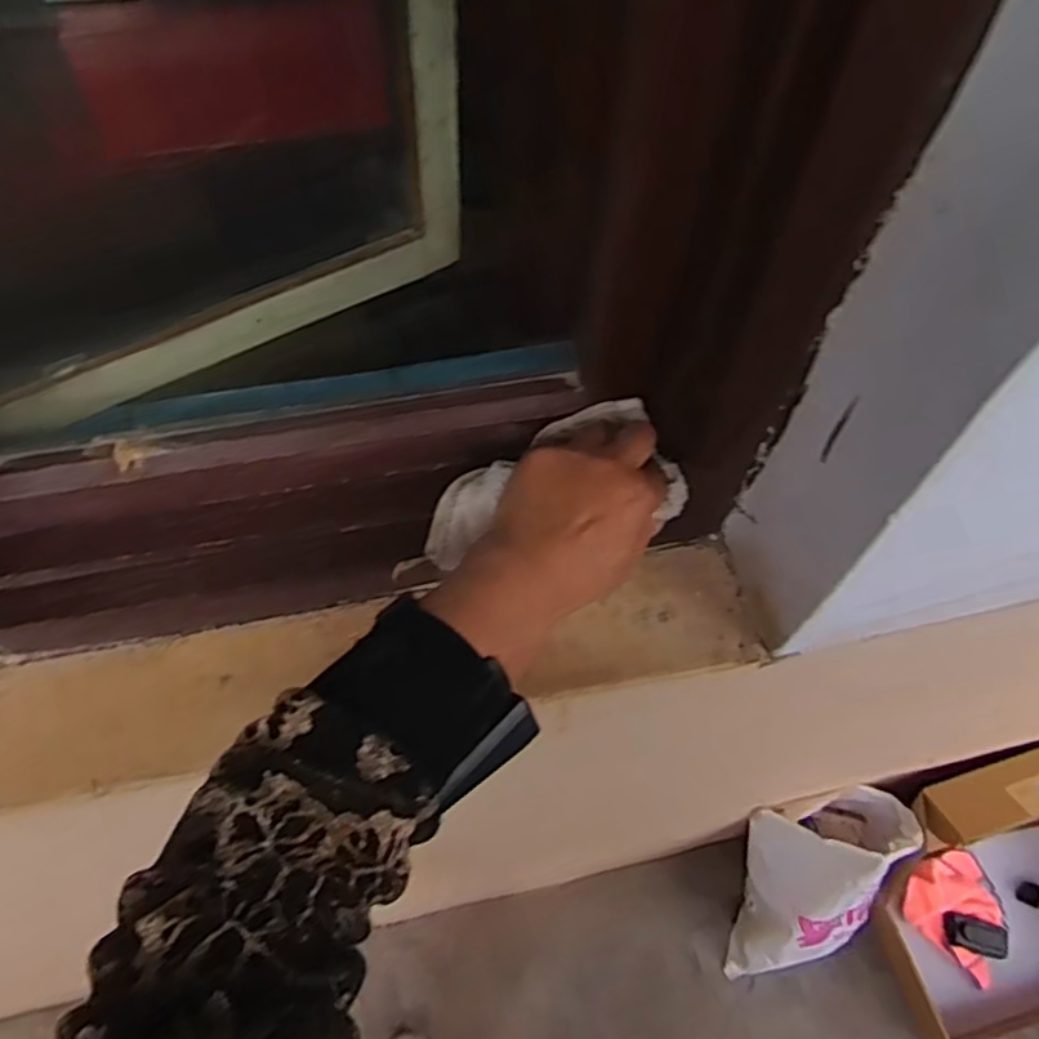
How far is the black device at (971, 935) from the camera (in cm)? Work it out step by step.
Opposite edges: (943, 924), (1008, 946)
Actual span ≈ 11.3 cm
Span in pixels = √((1008 - 943)² + (946 - 924)²) = 69 px
Focal length ≈ 770 px
Depth = focal length · actual span / span in pixels = 770 · 11.3 / 69 = 126.1 cm
